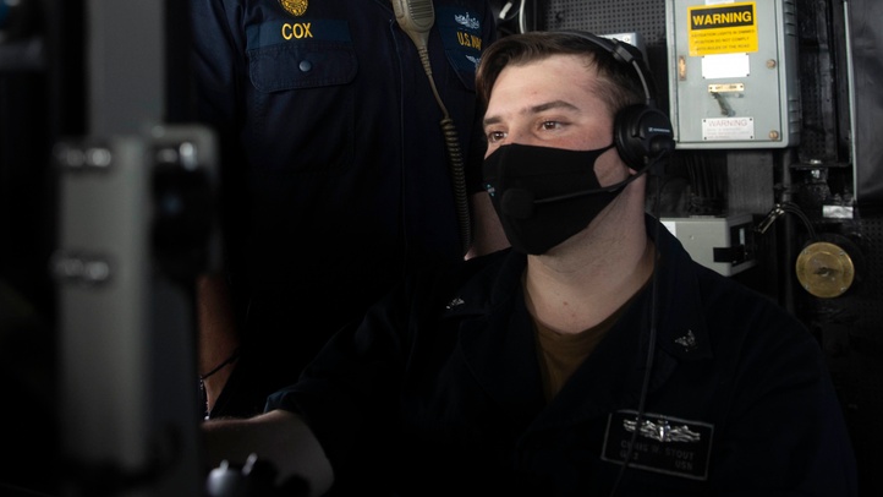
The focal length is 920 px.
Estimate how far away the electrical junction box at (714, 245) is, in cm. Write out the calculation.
Opposite edges: (661, 221), (753, 222)
True span ≈ 26.6 cm
Span in the image = √((753 − 661)² + (222 − 221)²) = 92 px
Distance from the camera = focal length × true span / span in the image = 920 × 26.6 / 92 = 266.0 cm
